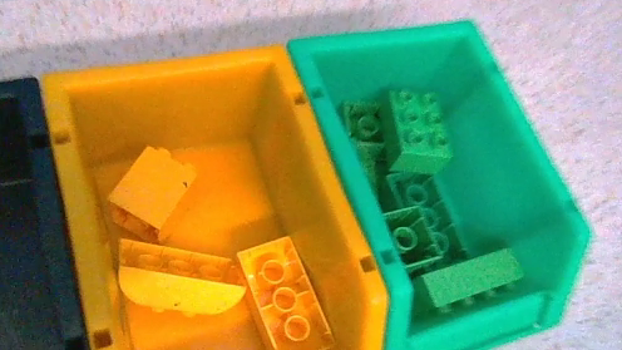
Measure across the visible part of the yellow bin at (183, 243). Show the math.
True size ≈ 12.0 cm
Opposite edges: (79, 282), (340, 187)
Size in pixels = sqrt((340 - 79)^2 + (282 - 187)^2) = 278 px
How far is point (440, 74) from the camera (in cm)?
29.7
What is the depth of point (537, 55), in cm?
40.0
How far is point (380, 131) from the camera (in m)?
0.308
